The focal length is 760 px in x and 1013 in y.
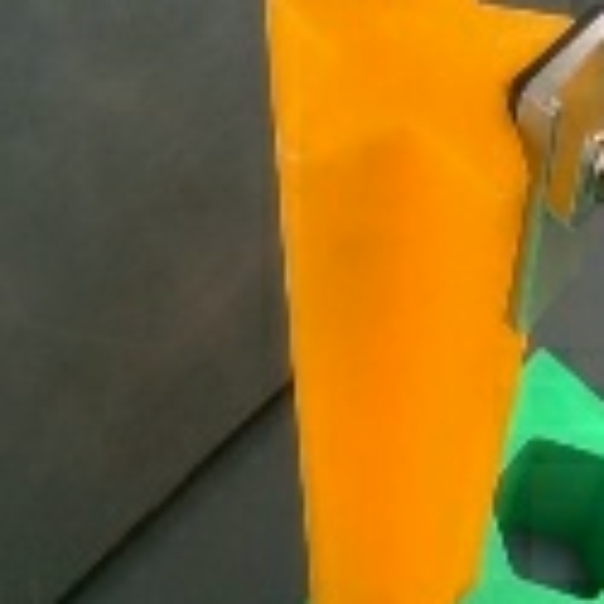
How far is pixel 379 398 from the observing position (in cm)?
14.5

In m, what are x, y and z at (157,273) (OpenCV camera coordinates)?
(-0.060, -0.009, 0.331)

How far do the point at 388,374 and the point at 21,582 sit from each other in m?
0.212

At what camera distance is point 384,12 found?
0.124 meters

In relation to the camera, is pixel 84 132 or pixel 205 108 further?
pixel 205 108

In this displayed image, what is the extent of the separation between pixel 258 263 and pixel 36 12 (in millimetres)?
117

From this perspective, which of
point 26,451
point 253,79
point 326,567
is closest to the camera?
point 326,567

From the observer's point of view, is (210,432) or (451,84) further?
(210,432)

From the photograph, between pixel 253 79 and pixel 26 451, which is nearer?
pixel 26 451

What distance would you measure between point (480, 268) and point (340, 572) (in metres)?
0.090

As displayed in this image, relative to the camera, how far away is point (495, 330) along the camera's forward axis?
12.3cm

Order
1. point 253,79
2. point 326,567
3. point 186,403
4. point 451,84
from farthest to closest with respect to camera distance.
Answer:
1. point 253,79
2. point 186,403
3. point 326,567
4. point 451,84

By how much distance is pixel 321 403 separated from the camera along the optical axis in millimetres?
143

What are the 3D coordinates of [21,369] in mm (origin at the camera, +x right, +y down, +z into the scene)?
(-106, 20, 304)

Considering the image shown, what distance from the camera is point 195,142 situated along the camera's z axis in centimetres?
34.4

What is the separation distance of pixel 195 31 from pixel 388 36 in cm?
24.2

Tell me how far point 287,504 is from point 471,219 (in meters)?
0.235

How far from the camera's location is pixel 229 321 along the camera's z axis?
1.130 ft

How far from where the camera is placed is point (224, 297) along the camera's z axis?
34.4 cm

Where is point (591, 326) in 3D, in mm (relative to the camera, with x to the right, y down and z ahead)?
(148, 9, 372)

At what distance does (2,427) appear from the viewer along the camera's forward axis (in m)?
0.300

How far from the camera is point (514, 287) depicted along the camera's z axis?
11.6 centimetres

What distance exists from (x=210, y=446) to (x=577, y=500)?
0.157m
